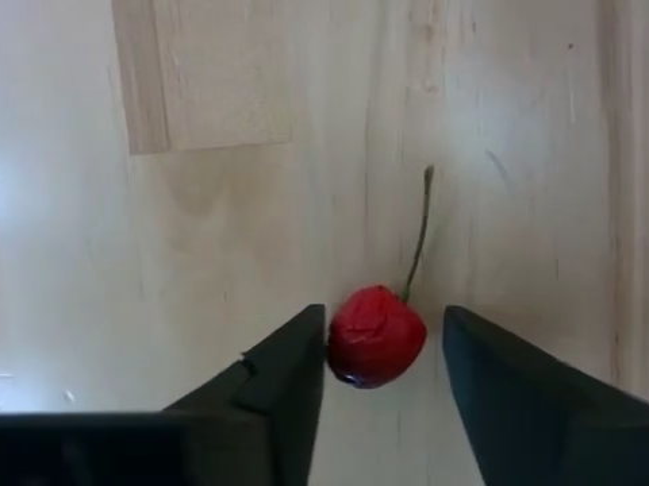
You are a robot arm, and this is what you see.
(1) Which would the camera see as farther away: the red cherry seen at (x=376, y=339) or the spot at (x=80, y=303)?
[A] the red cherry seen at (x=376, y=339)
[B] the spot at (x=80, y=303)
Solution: [B]
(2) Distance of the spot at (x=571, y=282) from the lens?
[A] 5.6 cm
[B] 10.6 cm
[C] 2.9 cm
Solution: [B]
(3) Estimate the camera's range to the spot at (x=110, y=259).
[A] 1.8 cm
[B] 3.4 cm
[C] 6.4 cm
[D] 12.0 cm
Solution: [D]
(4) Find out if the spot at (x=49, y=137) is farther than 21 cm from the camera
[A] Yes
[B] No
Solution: [B]
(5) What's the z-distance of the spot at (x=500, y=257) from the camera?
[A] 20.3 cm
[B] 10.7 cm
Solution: [B]
